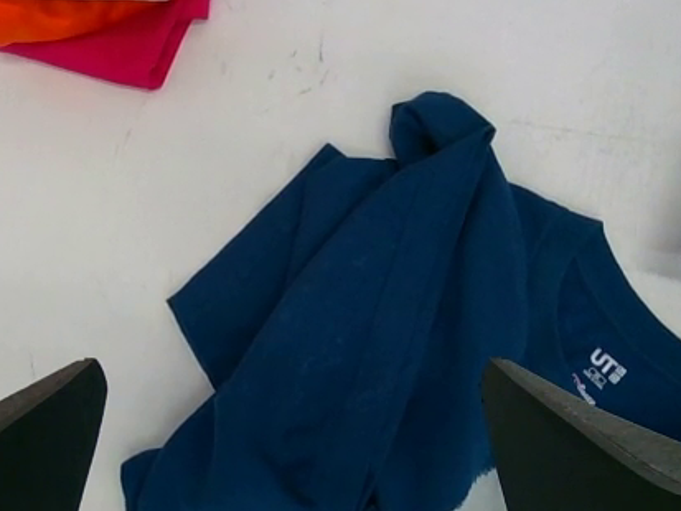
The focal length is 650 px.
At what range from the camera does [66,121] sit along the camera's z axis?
46.9 cm

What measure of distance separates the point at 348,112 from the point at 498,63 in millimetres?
109

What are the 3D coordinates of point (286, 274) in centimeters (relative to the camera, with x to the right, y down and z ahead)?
(-3.6, 1.3, 42.2)

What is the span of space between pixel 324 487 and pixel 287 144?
232mm

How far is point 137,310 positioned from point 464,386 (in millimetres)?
218

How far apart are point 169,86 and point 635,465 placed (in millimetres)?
445

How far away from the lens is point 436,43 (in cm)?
47.1

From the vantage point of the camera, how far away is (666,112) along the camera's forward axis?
44.8 centimetres

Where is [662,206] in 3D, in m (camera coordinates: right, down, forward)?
(0.206, -0.031, 0.432)

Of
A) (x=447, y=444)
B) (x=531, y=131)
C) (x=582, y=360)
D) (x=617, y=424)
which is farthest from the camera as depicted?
(x=531, y=131)

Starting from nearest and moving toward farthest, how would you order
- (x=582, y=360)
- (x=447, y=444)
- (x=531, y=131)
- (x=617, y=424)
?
1. (x=617, y=424)
2. (x=447, y=444)
3. (x=582, y=360)
4. (x=531, y=131)

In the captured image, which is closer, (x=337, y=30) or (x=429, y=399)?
(x=429, y=399)

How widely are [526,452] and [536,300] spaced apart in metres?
0.301

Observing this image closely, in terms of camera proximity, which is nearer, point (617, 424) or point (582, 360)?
point (617, 424)

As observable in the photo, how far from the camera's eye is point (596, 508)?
9.4 cm

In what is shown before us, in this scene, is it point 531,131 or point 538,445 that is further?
point 531,131

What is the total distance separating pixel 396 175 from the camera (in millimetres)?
415

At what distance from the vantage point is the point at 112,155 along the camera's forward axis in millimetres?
460

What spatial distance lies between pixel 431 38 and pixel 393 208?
14.5 centimetres

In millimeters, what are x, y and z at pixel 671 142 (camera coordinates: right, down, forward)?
(217, -73, 443)

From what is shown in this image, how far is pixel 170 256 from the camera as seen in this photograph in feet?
1.435

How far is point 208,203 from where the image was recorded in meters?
0.446

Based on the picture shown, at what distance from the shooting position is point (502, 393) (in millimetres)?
138
